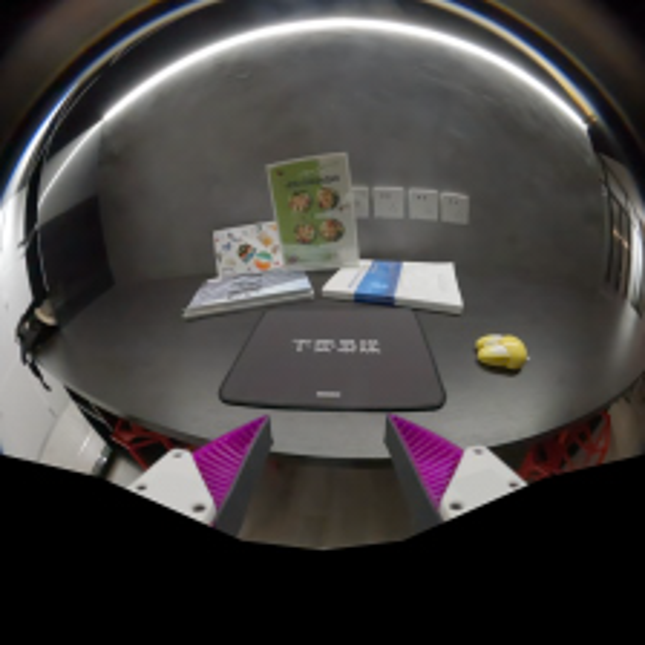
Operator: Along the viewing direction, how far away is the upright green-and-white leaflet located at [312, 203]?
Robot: 59.7 centimetres.
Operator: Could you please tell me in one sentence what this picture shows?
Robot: It shows a wide-angle view of a dark table holding a black mat, some printed booklets or boxes, an upright green-and-white sign and a small yellow object, with two gripper fingers in the foreground.
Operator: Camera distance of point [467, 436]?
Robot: 22.6 centimetres.
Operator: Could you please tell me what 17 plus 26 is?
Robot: 17 plus 26 is 43.
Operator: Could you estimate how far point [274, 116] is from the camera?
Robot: 53.5 centimetres.
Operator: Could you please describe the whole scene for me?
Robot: A fisheye view looks across a dark table against a grey wall with a row of white sockets and a bright strip of light above. On the table are a black mat with pale lettering, printed items in white and blue, two upright cards and a small yellow-and-white object. Two gripper fingers with purple ribbed parts reach in from the bottom.
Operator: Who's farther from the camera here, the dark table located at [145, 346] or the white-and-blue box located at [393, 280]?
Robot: The white-and-blue box.
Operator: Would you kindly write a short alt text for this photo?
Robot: A robot gripper faces a dark table with a black mat and printed items on it.
